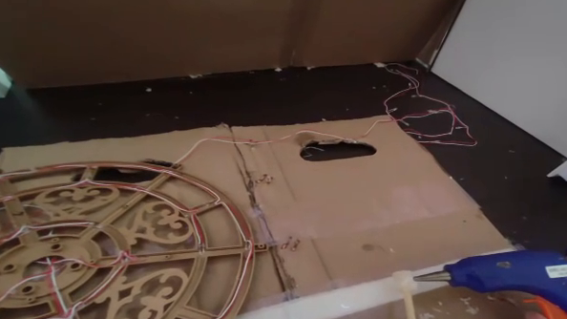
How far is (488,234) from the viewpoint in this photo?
239 millimetres

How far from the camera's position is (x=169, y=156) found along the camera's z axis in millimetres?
319

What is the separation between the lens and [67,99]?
0.44 m

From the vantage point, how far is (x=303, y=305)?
185 millimetres

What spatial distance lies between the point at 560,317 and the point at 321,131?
0.31m

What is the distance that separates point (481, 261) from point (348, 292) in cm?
9.3

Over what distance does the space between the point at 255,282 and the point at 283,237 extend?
0.05 meters

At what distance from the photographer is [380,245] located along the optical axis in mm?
230

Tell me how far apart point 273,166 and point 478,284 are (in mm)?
218

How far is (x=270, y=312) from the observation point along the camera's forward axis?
0.18m

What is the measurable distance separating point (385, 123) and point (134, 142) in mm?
286

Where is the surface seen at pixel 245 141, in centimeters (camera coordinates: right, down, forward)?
(-3.8, -2.4, 34.4)

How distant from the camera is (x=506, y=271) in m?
0.16

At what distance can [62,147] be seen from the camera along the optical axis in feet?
1.11

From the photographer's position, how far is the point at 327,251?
0.23m

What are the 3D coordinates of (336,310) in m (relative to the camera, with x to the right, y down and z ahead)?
(0.034, 0.133, 0.181)

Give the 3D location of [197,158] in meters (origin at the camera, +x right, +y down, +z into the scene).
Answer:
(-0.082, 0.001, 0.317)
